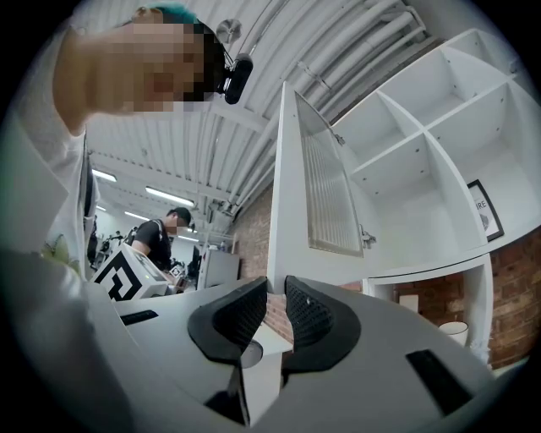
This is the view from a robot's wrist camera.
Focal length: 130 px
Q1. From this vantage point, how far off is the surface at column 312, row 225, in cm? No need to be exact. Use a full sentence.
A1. Relative to the camera, the surface at column 312, row 225 sits at a depth of 15 cm.

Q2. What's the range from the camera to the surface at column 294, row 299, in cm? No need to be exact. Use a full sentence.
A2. The distance from the camera to the surface at column 294, row 299 is 9 cm.

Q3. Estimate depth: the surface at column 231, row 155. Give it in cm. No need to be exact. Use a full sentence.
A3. From where the picture was taken, the surface at column 231, row 155 is about 190 cm away.

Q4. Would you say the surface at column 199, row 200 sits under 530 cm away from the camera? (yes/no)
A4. yes

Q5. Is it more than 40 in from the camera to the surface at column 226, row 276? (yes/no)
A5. yes

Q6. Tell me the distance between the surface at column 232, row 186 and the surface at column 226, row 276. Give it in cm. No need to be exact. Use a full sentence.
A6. The distance from the surface at column 232, row 186 to the surface at column 226, row 276 is 181 cm.

